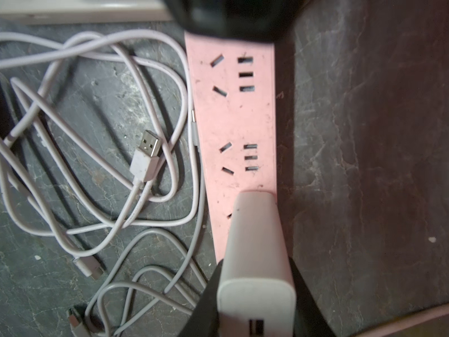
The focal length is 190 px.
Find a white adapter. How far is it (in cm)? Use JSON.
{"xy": [256, 297], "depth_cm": 6.1}
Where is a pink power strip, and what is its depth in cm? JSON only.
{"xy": [231, 67], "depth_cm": 9.6}
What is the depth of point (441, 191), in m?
0.15
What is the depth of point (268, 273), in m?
0.06
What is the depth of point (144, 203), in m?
0.15
